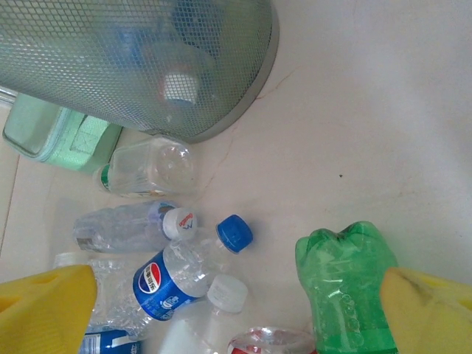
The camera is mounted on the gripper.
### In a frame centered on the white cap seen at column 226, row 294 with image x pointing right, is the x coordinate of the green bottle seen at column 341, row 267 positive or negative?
Positive.

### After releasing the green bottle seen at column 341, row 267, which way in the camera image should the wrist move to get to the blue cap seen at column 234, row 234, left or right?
Left.

